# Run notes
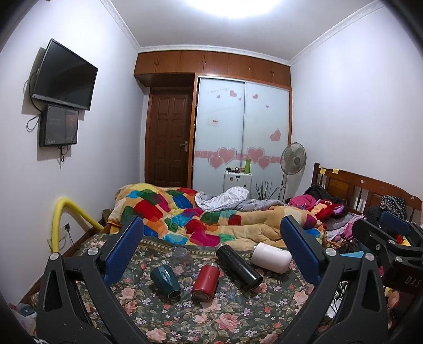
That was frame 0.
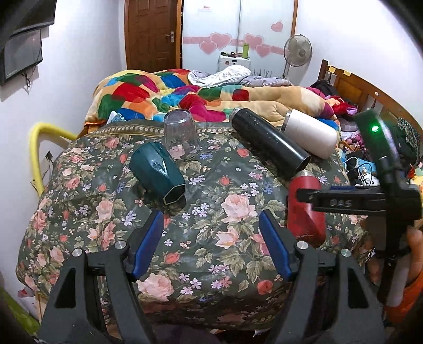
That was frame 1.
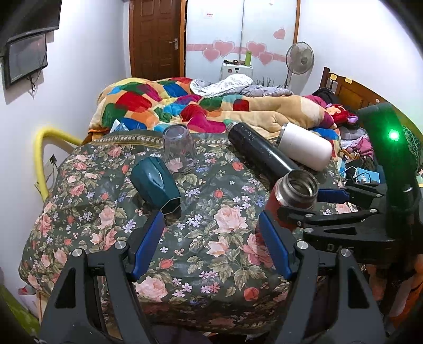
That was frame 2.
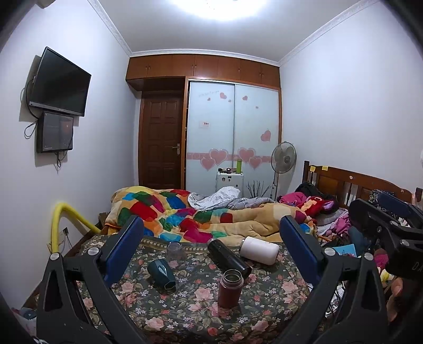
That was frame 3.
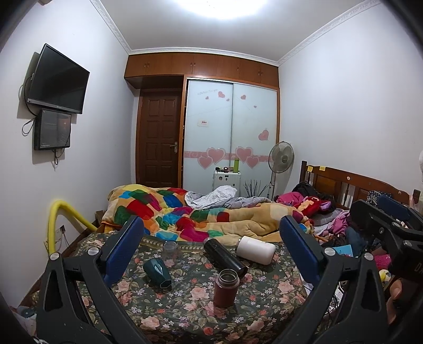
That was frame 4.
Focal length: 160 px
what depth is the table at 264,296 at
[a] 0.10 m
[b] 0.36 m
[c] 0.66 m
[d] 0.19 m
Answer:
b
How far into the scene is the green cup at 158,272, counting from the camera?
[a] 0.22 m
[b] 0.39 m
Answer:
b
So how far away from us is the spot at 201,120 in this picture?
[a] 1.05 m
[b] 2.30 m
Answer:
b
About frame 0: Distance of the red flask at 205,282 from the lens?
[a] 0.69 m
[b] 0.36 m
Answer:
b
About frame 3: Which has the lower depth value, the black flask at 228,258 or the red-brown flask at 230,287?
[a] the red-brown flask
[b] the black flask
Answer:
a
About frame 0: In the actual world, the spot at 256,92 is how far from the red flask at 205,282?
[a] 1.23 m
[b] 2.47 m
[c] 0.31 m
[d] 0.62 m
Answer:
b
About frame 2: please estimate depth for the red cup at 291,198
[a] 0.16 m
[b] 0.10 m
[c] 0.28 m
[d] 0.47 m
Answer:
a
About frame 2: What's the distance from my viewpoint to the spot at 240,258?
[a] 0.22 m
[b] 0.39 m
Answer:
a
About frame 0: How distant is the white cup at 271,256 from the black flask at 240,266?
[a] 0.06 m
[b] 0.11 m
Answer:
b
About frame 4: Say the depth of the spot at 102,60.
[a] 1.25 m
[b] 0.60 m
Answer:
a
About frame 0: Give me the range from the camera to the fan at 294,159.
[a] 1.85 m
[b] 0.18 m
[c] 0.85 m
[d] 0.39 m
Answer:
a
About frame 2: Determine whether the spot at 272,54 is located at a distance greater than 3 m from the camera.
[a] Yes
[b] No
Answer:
b
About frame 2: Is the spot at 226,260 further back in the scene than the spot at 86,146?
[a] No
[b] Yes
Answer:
a
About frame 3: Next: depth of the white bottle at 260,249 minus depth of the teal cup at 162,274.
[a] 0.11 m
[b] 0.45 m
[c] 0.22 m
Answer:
a
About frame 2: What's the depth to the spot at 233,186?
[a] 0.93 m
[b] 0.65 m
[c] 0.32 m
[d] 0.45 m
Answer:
c
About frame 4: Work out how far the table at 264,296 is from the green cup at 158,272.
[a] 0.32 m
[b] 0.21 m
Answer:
a
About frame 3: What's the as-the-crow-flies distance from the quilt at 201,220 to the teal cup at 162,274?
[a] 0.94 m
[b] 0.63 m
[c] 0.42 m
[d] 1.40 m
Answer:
b
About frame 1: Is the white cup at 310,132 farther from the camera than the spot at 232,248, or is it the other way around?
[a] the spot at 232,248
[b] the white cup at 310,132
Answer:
b
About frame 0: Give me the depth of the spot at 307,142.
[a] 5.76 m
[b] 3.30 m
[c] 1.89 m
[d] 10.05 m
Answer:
c
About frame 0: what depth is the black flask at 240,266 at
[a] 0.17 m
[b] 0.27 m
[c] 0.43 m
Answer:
c
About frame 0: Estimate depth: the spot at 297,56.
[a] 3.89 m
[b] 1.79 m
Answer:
b
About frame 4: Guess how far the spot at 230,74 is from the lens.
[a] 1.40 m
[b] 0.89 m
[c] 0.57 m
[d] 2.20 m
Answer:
d
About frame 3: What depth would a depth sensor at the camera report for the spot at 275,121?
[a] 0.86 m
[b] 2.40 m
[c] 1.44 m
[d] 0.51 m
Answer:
b
